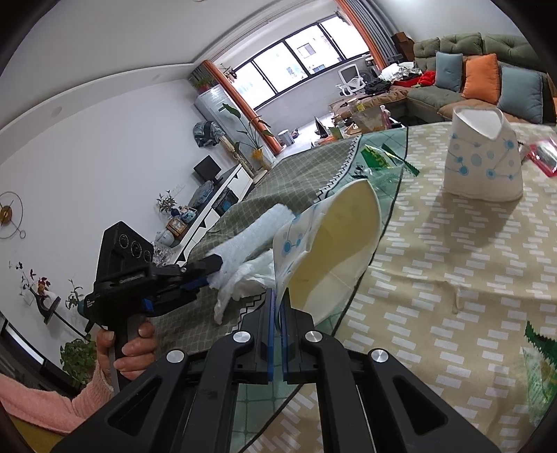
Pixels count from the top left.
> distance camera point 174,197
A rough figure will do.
213 centimetres.
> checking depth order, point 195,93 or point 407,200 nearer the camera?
Point 407,200.
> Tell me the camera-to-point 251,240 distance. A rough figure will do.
22 centimetres.
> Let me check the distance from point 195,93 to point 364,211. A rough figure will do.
406 centimetres.
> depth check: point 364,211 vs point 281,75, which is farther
Point 281,75.
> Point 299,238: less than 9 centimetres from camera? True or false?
False.
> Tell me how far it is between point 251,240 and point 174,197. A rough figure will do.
224 centimetres.
